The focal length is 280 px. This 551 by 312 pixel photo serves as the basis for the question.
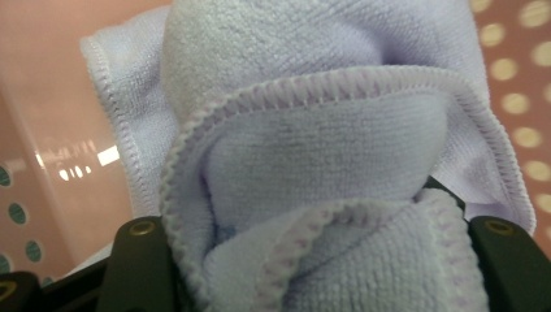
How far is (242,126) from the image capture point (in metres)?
0.071

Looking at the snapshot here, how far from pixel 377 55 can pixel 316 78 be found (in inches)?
0.80

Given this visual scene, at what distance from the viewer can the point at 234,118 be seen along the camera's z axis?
0.234 ft

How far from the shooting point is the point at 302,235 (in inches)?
2.47

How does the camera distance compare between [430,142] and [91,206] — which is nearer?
[430,142]

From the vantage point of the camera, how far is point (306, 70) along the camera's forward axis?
6.9cm

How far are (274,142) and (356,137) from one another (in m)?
0.020

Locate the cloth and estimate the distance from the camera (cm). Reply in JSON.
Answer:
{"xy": [325, 150], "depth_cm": 6.8}

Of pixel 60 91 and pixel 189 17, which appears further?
pixel 60 91

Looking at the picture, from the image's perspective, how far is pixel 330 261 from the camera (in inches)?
2.46

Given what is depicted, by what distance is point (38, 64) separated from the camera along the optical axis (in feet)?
0.411

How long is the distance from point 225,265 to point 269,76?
0.159 ft

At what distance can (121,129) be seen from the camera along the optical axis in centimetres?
9.7

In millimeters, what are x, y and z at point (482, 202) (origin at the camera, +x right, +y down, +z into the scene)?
(72, 16, 96)

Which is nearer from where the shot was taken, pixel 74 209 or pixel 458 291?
pixel 458 291

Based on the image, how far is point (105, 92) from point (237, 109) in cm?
5.3

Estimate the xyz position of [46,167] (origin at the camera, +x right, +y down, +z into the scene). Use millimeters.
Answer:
(-101, 5, 123)

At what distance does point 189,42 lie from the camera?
7.6 centimetres
